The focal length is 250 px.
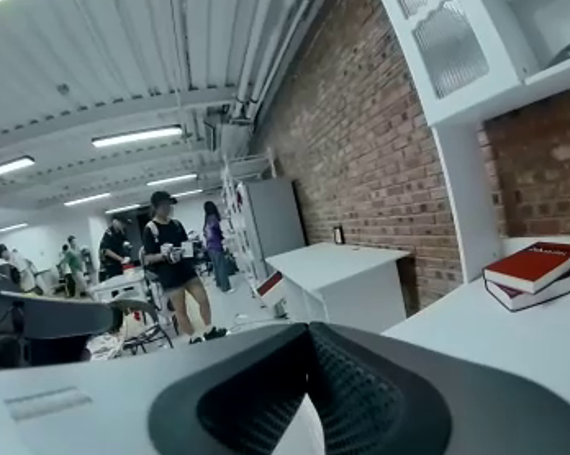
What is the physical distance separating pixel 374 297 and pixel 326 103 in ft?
4.528

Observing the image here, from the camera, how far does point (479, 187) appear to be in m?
0.661

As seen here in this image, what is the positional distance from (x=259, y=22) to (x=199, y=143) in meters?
3.041

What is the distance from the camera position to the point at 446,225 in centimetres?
98.9

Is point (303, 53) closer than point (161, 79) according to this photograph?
Yes

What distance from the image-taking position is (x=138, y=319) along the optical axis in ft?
6.039

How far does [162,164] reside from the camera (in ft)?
13.377

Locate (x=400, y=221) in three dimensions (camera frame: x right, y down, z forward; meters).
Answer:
(0.643, -0.024, 1.281)

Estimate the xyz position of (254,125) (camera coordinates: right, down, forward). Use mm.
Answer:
(-494, -1588, 3628)

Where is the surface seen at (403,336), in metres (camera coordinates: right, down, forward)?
(0.274, 0.263, 0.522)

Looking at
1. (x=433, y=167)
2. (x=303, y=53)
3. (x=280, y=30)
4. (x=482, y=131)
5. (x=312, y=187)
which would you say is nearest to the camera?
(x=482, y=131)

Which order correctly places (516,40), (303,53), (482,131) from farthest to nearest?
1. (303,53)
2. (482,131)
3. (516,40)

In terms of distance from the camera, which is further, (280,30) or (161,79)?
(161,79)

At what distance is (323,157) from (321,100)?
46.2 centimetres

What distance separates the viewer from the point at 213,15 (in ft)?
5.385

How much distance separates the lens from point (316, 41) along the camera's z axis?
1.555m

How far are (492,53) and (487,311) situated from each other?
619 mm

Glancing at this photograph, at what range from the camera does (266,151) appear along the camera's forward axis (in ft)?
11.293

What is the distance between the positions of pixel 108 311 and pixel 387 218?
1421mm

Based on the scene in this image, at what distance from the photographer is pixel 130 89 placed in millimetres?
2364

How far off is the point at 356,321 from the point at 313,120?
157.5 cm

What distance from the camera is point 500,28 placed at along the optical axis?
1.088 ft

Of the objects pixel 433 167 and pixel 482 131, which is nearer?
pixel 482 131
